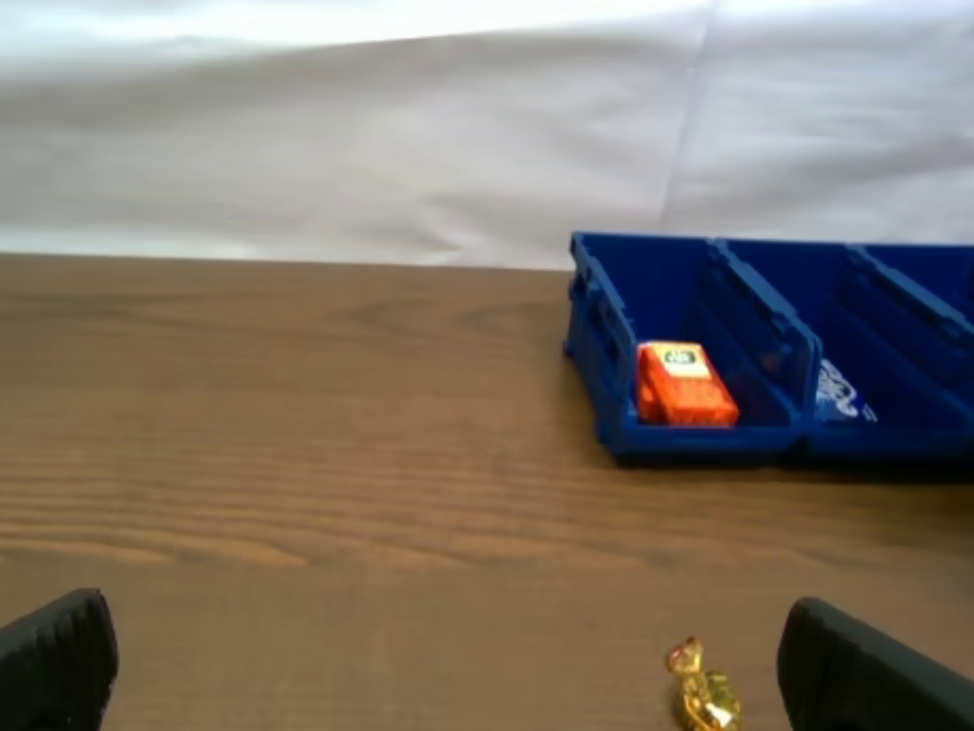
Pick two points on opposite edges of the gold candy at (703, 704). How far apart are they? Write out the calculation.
Physical span ≈ 2.2 cm
Edge pixels: (679, 717), (731, 691)
Span in the image = √((731 - 679)² + (717 - 691)²) = 58 px
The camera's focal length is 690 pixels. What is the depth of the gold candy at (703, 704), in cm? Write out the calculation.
Depth = focal length × physical span / span in the image = 690 × 2.2 / 58 = 26.2 cm
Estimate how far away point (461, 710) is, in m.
0.260
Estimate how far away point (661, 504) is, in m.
0.363
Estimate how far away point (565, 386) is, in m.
0.457
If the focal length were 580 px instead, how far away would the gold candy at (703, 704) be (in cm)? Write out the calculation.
Depth = focal length × physical span / span in the image = 580 × 2.2 / 58 = 22.0 cm
